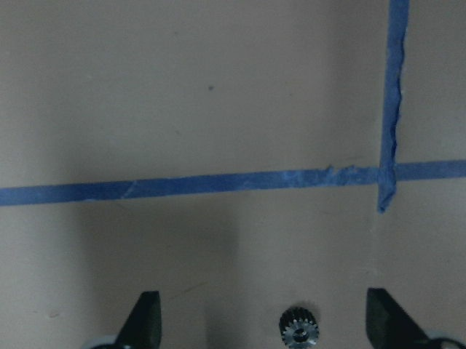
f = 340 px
I'm aiming for the smaller black gear: left or right from here?
=> Right
What is the depth gap between the gripper fingertips and the smaller black gear, along the approach direction only? Give it in metres.
=> Around 0.029 meters
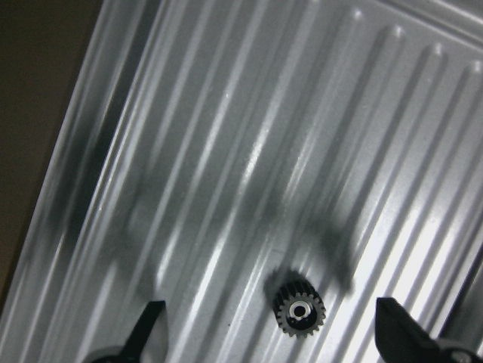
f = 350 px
I'm aiming for the smaller black gear: left or right from here?
=> Right
